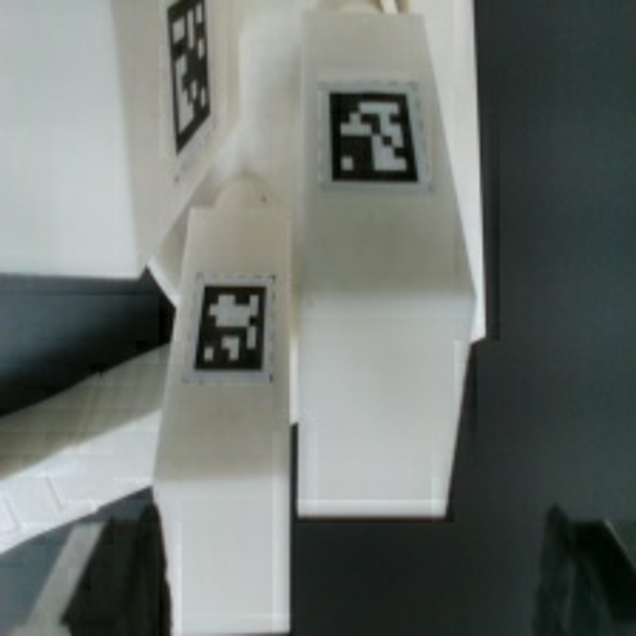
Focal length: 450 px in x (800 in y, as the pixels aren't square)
Of the two, point (376, 398) and point (501, 38), the farther is point (501, 38).
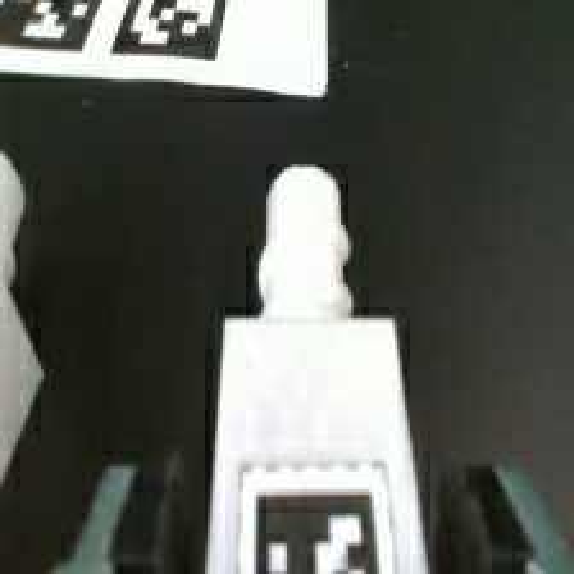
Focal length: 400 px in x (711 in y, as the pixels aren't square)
Of the two, point (526, 129) and point (90, 278), the farther is point (526, 129).
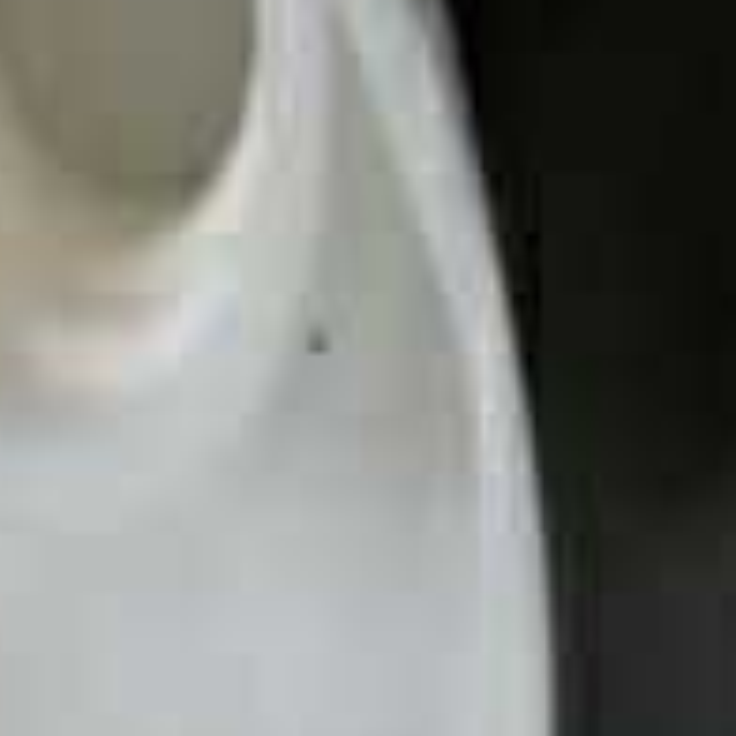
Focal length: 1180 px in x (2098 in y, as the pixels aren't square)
Of the two, point (386, 26) and point (687, 289), the farther is point (687, 289).
